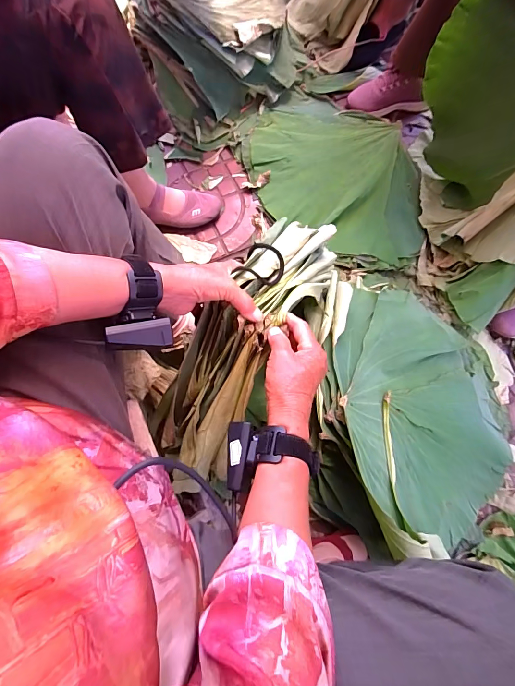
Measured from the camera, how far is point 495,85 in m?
0.590

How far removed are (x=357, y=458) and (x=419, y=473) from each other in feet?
0.472

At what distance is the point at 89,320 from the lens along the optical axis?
347 mm

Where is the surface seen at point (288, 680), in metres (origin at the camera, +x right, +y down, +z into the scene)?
(0.018, 0.205, 0.227)

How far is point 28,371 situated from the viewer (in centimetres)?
32.7

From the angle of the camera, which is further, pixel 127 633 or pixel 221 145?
pixel 221 145

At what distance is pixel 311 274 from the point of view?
1.767 feet

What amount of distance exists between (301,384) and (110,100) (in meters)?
0.516

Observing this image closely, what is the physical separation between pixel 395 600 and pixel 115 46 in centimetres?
72.4

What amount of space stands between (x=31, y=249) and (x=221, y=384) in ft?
0.899

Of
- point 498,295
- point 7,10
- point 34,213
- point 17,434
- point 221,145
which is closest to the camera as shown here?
point 17,434

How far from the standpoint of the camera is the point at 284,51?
2.634 feet

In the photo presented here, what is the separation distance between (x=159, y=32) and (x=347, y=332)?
80.4 cm

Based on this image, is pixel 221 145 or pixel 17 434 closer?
pixel 17 434

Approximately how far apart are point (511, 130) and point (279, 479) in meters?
0.710

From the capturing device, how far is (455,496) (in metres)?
0.615

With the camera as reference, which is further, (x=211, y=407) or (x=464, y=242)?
(x=464, y=242)

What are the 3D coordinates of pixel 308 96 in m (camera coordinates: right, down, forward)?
(0.133, -0.658, 0.877)

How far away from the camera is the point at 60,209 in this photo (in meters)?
0.329

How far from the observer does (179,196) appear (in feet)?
2.454

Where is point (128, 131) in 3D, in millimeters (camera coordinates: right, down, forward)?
(-218, -359, 553)

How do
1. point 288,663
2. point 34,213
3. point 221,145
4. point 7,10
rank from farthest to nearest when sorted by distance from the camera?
point 221,145 > point 7,10 > point 34,213 > point 288,663

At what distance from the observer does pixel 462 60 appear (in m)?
0.605
